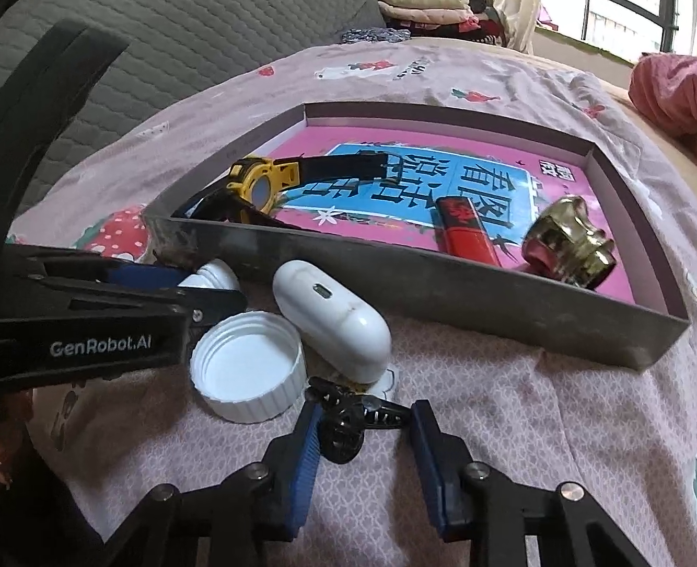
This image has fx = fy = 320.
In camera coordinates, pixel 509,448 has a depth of 96 mm.
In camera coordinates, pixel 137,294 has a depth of 89 mm.
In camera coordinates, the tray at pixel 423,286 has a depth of 123 mm.
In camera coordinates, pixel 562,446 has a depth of 91 mm.
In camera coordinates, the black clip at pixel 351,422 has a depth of 104 mm.
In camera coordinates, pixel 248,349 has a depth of 137 mm.
